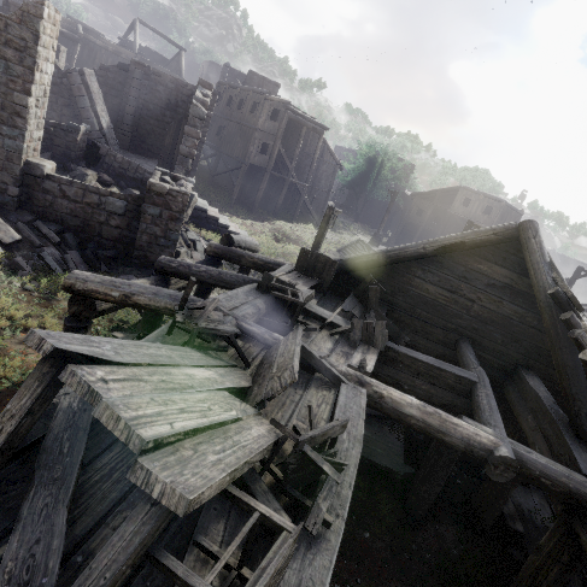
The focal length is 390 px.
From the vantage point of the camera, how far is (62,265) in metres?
12.1

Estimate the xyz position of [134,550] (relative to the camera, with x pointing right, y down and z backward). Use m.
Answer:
(-0.75, 1.22, -1.93)

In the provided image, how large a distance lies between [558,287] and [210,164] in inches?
1370

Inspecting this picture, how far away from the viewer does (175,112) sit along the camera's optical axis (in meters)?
29.3

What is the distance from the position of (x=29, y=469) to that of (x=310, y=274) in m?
7.15

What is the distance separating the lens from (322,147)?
38750 millimetres

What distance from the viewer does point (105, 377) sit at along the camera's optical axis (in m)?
2.51

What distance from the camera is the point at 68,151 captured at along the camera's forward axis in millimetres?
16380

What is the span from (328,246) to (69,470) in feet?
93.4

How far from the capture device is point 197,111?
61.2 ft

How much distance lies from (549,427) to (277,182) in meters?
34.0

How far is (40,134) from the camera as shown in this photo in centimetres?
1265

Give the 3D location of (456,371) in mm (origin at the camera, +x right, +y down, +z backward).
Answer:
(3177, 1509, -7287)

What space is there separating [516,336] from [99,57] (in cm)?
4136

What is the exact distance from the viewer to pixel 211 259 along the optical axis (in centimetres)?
1071

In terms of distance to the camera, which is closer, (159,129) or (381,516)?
(381,516)

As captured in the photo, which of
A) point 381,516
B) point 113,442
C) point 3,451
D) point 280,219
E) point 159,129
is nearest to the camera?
point 3,451

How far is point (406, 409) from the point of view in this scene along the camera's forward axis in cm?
553

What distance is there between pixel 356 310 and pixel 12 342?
7.28 m

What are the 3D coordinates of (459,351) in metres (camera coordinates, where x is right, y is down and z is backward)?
(3.92, 1.34, -8.79)

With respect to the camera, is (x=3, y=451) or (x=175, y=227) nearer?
(x=3, y=451)

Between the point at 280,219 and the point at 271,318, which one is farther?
the point at 280,219

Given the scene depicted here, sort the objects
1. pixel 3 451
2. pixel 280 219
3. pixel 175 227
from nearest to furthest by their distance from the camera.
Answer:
1. pixel 3 451
2. pixel 175 227
3. pixel 280 219
